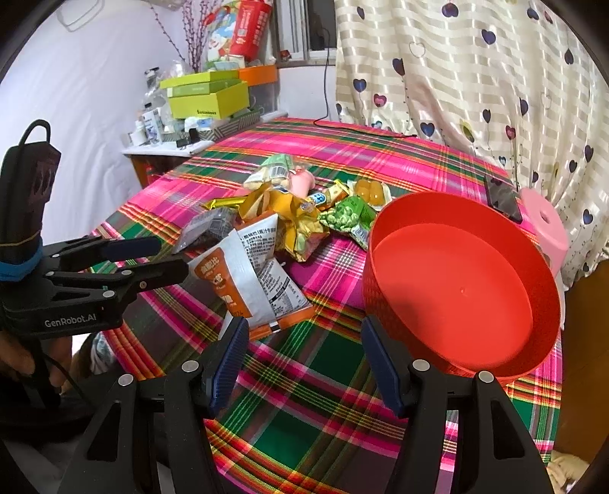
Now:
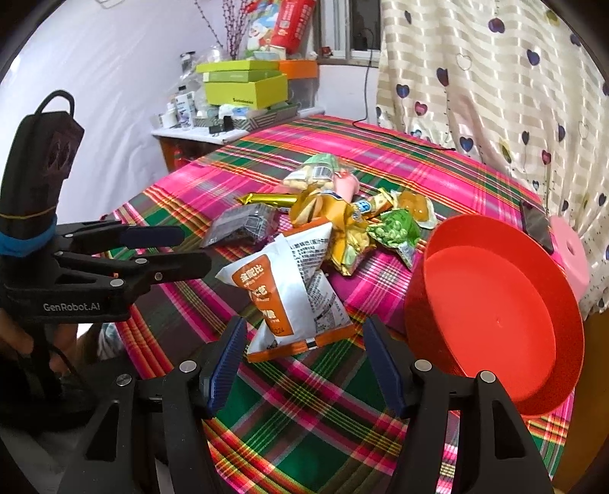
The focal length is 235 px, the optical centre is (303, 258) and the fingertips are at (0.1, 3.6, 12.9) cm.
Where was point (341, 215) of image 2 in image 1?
[288, 206]
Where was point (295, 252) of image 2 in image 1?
[245, 242]
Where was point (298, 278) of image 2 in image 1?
[248, 264]
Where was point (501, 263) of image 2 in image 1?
[465, 237]
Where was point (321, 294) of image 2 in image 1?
[273, 278]
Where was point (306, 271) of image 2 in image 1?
[256, 257]
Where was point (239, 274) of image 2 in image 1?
[200, 267]
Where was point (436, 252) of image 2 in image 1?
[391, 233]
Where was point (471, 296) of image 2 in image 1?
[431, 270]
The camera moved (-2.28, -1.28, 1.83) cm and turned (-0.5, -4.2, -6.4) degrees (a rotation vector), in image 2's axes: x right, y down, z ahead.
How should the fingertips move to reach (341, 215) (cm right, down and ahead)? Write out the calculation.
Match in image 1: (288, 206)
Lens distortion: small
Corrected for the turn = (288, 206) rotated by (0.5, 4.2, 6.4) degrees = (311, 204)
Shift in x = 311 - 341 = -30 px
Pixels from centre = 311 - 303 = 8 px
Depth = (focal length * move right - pixels from centre * move ahead) / shift = (235 * (-2.28) - 8 * 1.83) / (-30) = (-535.8 - 14.64) / (-30) = -550.44 / (-30) = 18.3 cm
Right of the camera = (x - centre x) * depth / focal length = (341 - 303) * 18.3 / 235 = 3.0 cm
Down from the camera = (y - centre y) * depth / focal length = (215 - 258) * 18.3 / 235 = -3.3 cm
Offset = (right, down, depth) - fingertips = (3.0, -3.3, 18.3) - (0.1, 3.6, 12.9) = (2.9, -6.9, 5.4) cm
Is that point where the fingertips would close? no
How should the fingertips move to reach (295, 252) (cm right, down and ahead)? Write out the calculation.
Match in image 1: (245, 242)
Lens distortion: small
Corrected for the turn = (245, 242) rotated by (0.5, 4.2, 6.4) degrees = (265, 235)
Shift in x = 265 - 295 = -30 px
Pixels from centre = 265 - 303 = -38 px
Depth = (focal length * move right - pixels from centre * move ahead) / shift = (235 * (-2.28) - (-38) * 1.83) / (-30) = (-535.8 - (-69.54)) / (-30) = -466.26 / (-30) = 15.5 cm
Right of the camera = (x - centre x) * depth / focal length = (295 - 303) * 15.5 / 235 = -0.5 cm
Down from the camera = (y - centre y) * depth / focal length = (252 - 258) * 15.5 / 235 = -0.4 cm
Offset = (right, down, depth) - fingertips = (-0.5, -0.4, 15.5) - (0.1, 3.6, 12.9) = (-0.6, -4.0, 2.6) cm
Is that point where the fingertips would close? no
